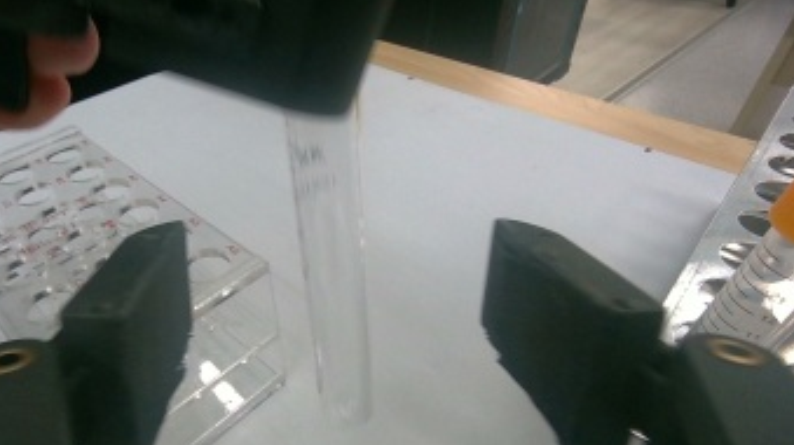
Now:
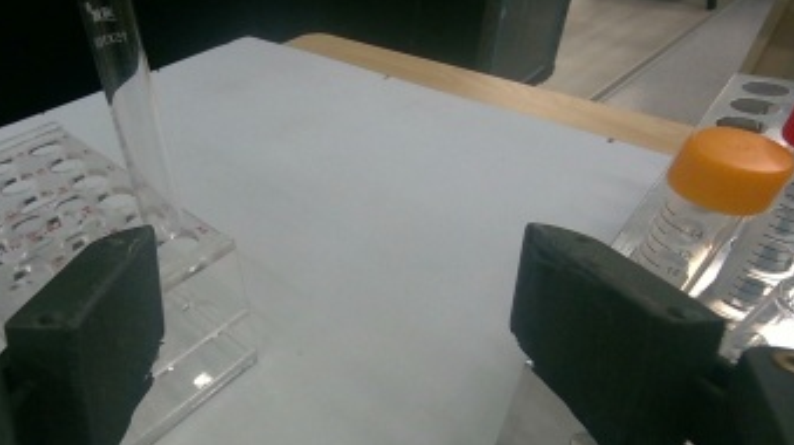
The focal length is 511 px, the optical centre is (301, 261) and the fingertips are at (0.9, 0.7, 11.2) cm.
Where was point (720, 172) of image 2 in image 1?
out of view
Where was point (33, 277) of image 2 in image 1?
[53, 296]
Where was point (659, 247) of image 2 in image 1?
[753, 292]
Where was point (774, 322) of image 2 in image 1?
out of view
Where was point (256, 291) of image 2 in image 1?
[287, 313]
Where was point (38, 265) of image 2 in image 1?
[56, 279]
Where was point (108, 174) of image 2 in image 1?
[131, 184]
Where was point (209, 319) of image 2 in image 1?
[239, 342]
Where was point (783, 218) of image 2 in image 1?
out of view
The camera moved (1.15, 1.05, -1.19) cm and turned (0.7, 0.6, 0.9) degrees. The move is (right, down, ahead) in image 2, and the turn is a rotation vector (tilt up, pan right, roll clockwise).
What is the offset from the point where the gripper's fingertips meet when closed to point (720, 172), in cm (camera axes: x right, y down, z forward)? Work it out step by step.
In image 1: out of view, so can't triangulate
Depth by eye ~ 11.0 cm
Right of the camera = (x - centre x) * depth / focal length = (720 - 301) * 11.0 / 511 = 9.0 cm
Down from the camera = (y - centre y) * depth / focal length = (172 - 261) * 11.0 / 511 = -1.9 cm
From the fingertips = (right, down, depth) - fingertips = (9.0, -1.9, 11.0) - (0.9, 0.7, 11.2) = (8.1, -2.6, -0.2) cm
Would the fingertips close on that exact spot? no
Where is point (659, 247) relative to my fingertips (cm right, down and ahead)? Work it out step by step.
In image 1: (753, 292)
Lens distortion: small
With the camera's turn undone = (753, 292) rotated by (-0.7, -0.6, -0.9) degrees = (744, 291)
Shift in x = 744 - 659 = 85 px
Pixels from centre = 744 - 301 = 443 px
Depth = (focal length * move right - pixels from centre * move ahead) / shift = (511 * 1.15 - 443 * (-1.19)) / 85 = (587.65 - (-527.17)) / 85 = 1114.82 / 85 = 13.1 cm
Right of the camera = (x - centre x) * depth / focal length = (659 - 301) * 13.1 / 511 = 9.2 cm
Down from the camera = (y - centre y) * depth / focal length = (247 - 261) * 13.1 / 511 = -0.4 cm
From the fingertips = (right, down, depth) - fingertips = (9.2, -0.4, 13.1) - (0.9, 0.7, 11.2) = (8.3, -1.1, 1.9) cm
Would the fingertips close on that exact spot? no
